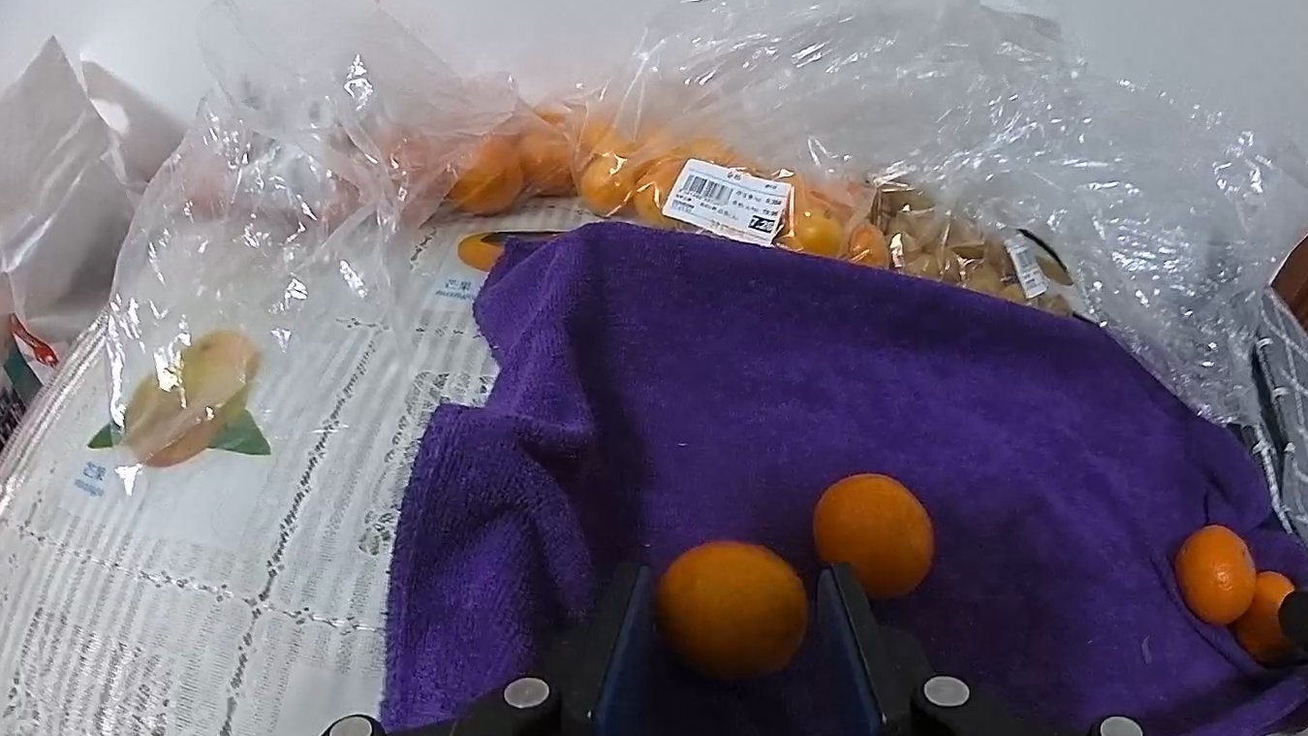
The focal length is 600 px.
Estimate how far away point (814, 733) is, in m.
0.130
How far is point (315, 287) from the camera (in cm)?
18.3
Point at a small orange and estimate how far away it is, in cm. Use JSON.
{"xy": [1215, 570], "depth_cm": 17.0}
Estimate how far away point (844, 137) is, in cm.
31.2
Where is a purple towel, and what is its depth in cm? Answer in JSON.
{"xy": [682, 391], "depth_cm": 20.3}
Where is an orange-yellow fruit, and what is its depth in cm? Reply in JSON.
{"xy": [731, 610], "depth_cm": 11.7}
